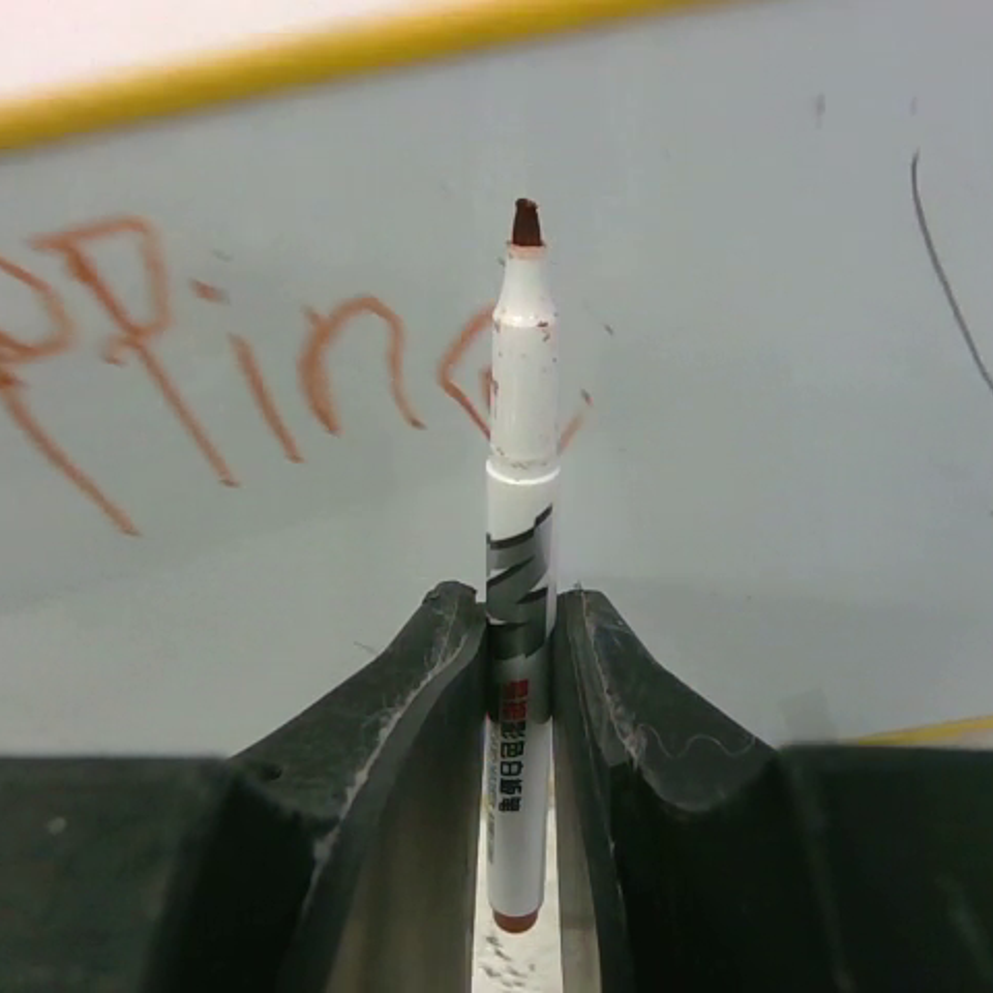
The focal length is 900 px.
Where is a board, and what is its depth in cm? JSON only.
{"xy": [77, 394], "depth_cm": 15.2}
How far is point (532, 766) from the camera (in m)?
0.127
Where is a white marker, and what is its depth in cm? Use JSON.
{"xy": [522, 367], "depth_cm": 11.4}
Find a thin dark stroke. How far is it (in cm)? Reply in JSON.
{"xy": [954, 309], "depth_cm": 15.2}
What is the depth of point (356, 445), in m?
0.164
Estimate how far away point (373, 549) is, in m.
0.182
